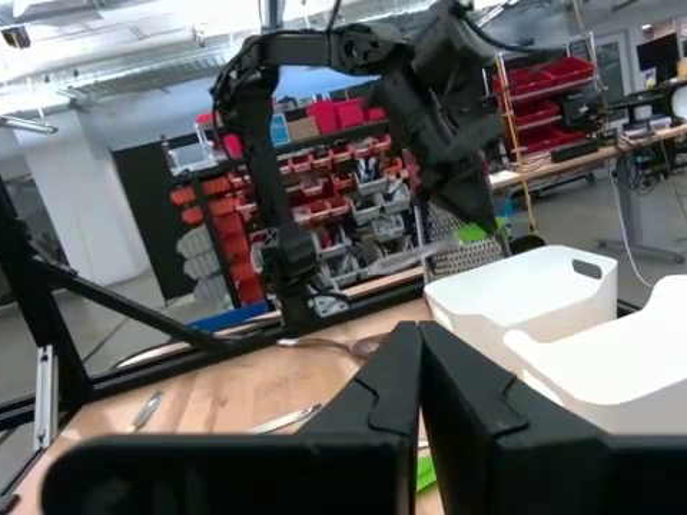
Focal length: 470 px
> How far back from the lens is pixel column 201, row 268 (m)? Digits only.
2.929
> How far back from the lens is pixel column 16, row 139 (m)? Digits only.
4.745
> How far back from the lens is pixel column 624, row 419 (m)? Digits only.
0.276
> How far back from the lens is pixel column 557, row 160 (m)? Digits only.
2.417
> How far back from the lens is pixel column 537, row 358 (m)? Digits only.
0.354
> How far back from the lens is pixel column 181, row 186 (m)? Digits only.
2.875
